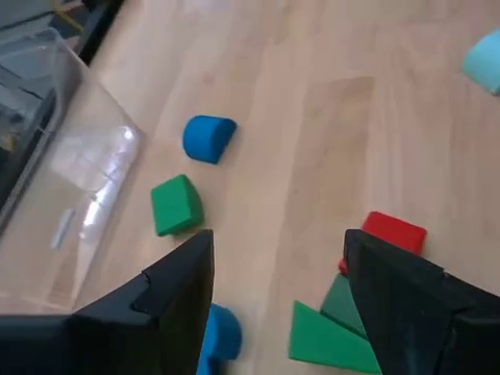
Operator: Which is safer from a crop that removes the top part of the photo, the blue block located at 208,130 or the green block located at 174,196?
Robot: the green block
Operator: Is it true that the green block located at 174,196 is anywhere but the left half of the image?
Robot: no
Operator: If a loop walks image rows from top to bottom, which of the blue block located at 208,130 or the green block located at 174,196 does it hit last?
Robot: the green block
